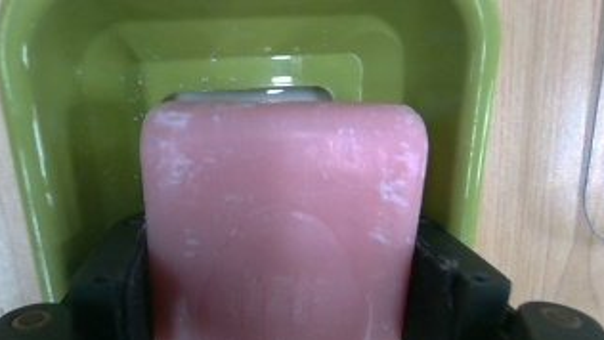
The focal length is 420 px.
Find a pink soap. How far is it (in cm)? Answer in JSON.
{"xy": [283, 182], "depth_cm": 6.5}
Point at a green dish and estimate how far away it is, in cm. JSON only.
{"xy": [390, 58], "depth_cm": 9.8}
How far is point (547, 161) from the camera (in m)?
0.126
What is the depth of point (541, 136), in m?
0.123
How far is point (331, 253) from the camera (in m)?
0.067
